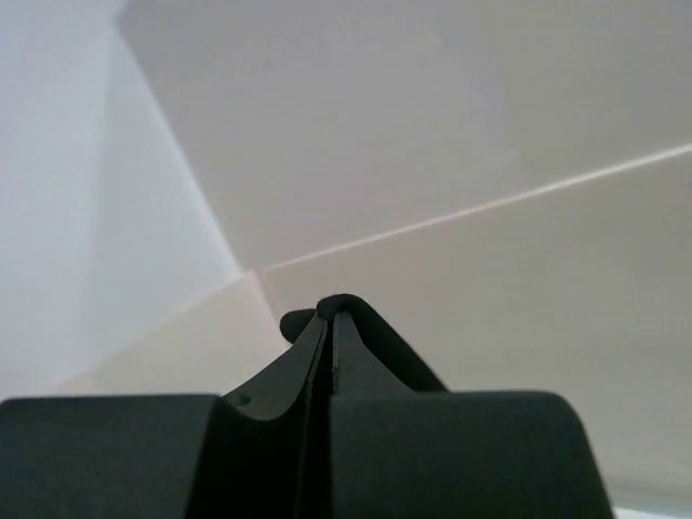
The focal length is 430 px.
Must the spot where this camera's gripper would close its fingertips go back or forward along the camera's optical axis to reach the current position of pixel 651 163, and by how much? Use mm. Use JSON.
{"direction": "forward", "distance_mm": 360}

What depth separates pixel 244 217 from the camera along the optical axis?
99.1 centimetres

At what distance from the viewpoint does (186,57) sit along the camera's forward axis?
87.9 cm

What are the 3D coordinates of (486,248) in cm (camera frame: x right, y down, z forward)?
(21.9, -2.4, 67.4)

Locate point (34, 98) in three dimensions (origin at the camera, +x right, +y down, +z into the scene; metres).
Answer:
(-0.564, -0.296, 0.755)

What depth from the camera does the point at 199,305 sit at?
93.4 centimetres

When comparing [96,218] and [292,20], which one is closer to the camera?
[292,20]

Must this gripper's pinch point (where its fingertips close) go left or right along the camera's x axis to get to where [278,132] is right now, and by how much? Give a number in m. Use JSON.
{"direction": "left", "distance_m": 0.130}

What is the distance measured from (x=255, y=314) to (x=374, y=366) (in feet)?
3.20

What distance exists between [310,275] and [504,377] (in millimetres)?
441

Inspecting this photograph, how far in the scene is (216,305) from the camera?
3.150 feet

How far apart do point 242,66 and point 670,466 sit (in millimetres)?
998

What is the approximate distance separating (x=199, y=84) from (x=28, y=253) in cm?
46.2

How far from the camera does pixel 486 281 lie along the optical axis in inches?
27.48

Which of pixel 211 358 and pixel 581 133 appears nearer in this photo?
pixel 581 133

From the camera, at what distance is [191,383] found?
2.897 ft

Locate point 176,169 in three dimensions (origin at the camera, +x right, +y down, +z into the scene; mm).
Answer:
(-395, -218, 978)

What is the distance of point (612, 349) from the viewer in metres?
0.63

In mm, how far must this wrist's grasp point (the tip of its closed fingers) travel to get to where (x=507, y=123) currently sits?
537

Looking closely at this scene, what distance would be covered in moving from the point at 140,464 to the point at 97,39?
107.4 centimetres

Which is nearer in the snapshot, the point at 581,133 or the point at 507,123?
the point at 581,133

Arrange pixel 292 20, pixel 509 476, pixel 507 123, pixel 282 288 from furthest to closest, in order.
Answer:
pixel 282 288 > pixel 292 20 > pixel 507 123 > pixel 509 476

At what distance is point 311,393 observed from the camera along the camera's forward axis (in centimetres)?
8.1

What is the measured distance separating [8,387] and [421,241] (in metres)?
0.71

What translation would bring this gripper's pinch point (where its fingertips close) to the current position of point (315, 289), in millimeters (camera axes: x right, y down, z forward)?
(-67, 38, 796)

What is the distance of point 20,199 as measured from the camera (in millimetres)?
718

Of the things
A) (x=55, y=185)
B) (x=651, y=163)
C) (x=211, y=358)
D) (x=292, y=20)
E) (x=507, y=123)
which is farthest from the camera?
(x=211, y=358)
